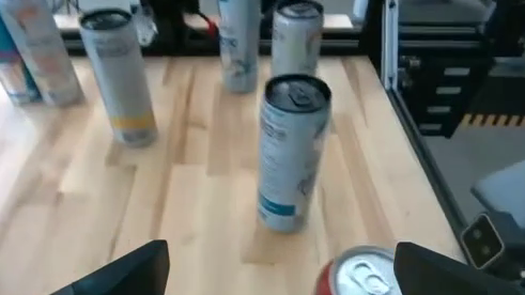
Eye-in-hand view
Let me know whether the canned beverage located at x=296, y=101 exceeds 80 mm in width. Answer in JSON. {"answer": false}
In the actual world, the silver can located at x=289, y=44 is how far from the canned beverage located at x=296, y=101 in mm? Answer in JSON. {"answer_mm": 157}
Tell me how far into the scene the silver can located at x=289, y=44 sits, measured from the camera. I need it in mm. Answer in JSON. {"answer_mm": 391}
What's the camera's distance to the white can located at x=35, y=26 in mm? Answer in JSON. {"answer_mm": 435}
From where this photo was taken, how far away is the canned beverage located at x=296, y=101 in mm? Answer in JSON. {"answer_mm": 269}
